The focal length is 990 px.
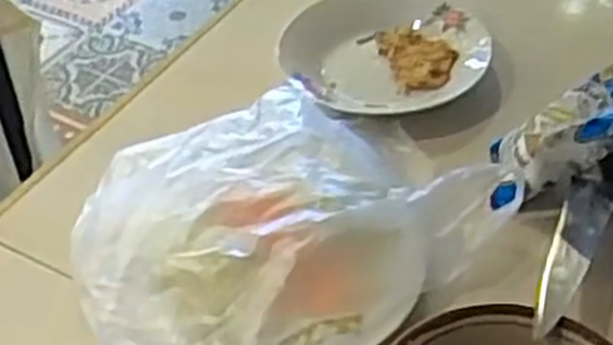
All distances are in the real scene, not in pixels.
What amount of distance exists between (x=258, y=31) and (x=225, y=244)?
414 millimetres

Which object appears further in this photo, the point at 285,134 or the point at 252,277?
the point at 285,134

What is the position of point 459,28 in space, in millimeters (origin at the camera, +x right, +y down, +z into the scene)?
(152, -144, 985)

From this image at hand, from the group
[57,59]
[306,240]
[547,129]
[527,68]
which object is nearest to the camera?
[306,240]

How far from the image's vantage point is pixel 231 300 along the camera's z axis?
715 mm

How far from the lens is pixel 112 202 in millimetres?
811

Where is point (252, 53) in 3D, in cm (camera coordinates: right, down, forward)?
(-5.9, -13.1, 108.9)

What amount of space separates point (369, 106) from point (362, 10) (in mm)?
132

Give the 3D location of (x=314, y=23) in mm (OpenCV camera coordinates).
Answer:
(8, -149, 986)

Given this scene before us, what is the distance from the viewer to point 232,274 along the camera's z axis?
72.1 cm

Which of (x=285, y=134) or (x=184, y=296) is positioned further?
(x=285, y=134)

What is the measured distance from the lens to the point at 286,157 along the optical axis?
78.5cm

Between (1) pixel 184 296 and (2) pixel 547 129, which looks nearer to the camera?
(1) pixel 184 296

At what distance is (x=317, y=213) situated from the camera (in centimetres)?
72.9

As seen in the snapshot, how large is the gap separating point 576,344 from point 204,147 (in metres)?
0.328

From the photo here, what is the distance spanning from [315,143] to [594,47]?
0.388 meters

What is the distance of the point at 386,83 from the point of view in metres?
0.949

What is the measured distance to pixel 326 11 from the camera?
987mm

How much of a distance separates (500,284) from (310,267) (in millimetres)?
161

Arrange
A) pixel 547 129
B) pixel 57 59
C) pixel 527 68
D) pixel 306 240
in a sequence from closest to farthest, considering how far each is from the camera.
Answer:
pixel 306 240 < pixel 547 129 < pixel 527 68 < pixel 57 59

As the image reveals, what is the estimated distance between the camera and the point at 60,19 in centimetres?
271.7

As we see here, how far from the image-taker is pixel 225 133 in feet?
2.705

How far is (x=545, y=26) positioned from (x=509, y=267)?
34.8cm
